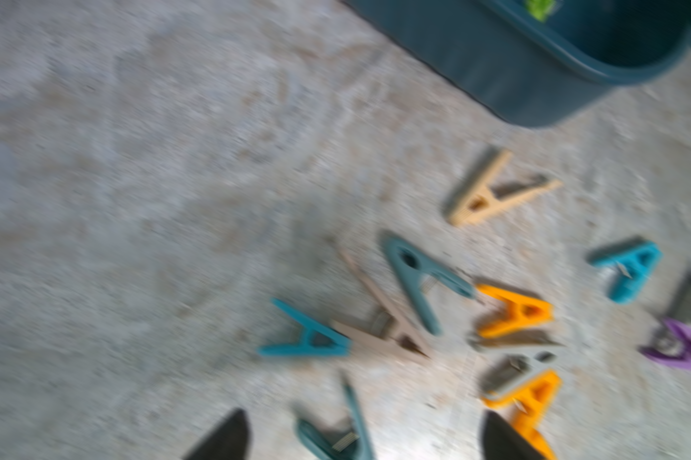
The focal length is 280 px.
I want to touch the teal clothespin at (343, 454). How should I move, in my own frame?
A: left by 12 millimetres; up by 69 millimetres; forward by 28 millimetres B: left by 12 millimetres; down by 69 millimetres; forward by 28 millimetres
B
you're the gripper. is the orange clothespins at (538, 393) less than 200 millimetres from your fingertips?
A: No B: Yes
B
